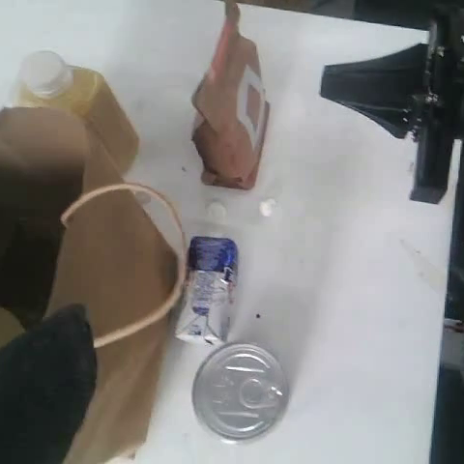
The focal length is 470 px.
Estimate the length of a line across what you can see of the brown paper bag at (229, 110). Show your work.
Physical size ≈ 16.8 cm
Edges: (217, 184), (242, 36)
Size in pixels = √((242 - 217)² + (184 - 36)²) = 150 px
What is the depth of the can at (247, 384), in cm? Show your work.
Physical size ≈ 7.0 cm
Edges: (206, 426), (274, 358)
Size in pixels = √((274 - 206)² + (426 - 358)²) = 96 px
Depth = focal length × physical size / size in pixels = 470 × 7.0 / 96 = 34.3 cm
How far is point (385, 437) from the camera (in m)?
0.455
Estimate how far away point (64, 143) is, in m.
0.308
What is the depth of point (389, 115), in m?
0.337
